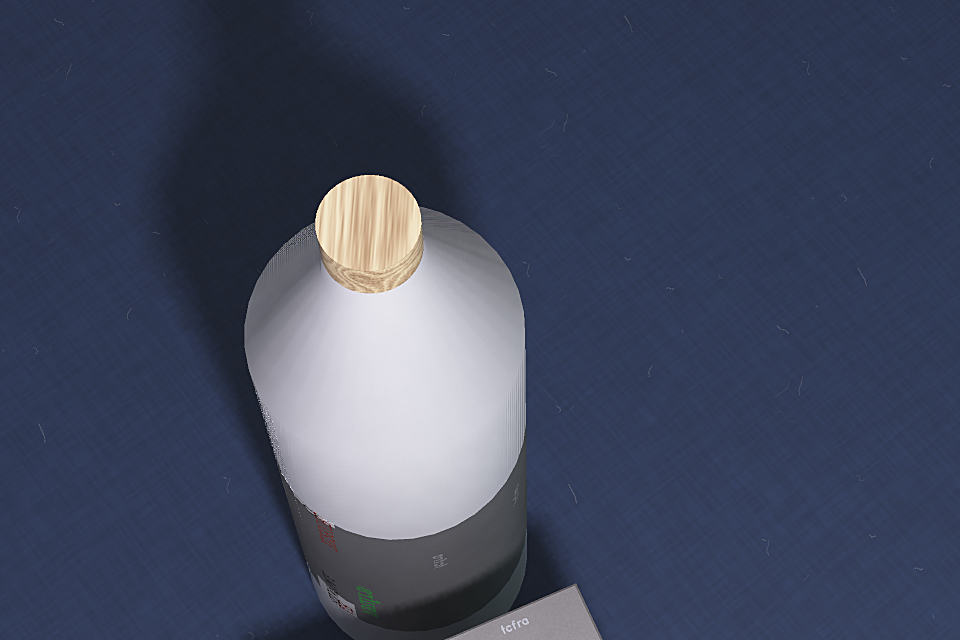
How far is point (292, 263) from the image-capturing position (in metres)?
0.717

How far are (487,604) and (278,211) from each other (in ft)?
0.689

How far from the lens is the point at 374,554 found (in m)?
0.813

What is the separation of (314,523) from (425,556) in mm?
40

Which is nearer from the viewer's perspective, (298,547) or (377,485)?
(377,485)

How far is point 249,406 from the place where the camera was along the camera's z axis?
98.1 cm

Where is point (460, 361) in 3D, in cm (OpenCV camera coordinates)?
(-0.6, 1.2, 71.1)

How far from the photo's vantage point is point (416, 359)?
70.1 cm

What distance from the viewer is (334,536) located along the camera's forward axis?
0.811 meters

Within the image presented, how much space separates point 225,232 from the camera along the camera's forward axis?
1.012 meters

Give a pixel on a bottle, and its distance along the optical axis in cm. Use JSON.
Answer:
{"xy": [396, 412], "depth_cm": 71.1}

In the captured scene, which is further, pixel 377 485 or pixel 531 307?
pixel 531 307

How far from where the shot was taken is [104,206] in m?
1.018

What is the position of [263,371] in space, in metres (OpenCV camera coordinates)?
(-0.067, 0.016, 0.729)

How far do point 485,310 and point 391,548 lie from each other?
12.2 centimetres

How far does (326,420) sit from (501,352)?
0.189ft

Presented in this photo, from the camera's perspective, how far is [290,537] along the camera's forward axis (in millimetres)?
959

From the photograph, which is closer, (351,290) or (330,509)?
(351,290)
